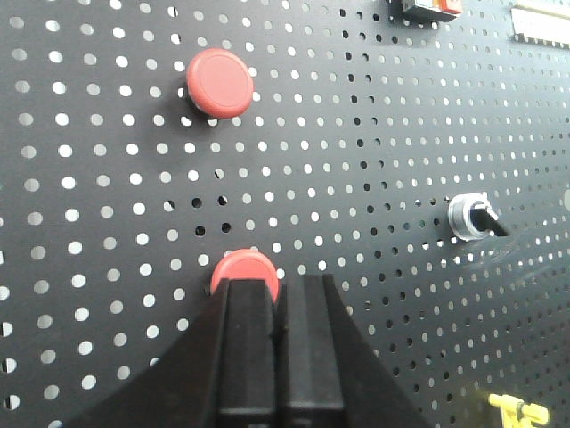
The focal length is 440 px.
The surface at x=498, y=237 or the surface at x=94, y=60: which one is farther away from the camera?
surface at x=498, y=237

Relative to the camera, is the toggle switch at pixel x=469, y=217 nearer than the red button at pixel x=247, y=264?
No.

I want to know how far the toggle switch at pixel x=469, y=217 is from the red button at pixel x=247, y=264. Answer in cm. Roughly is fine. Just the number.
19

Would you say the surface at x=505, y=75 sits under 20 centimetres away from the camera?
No.

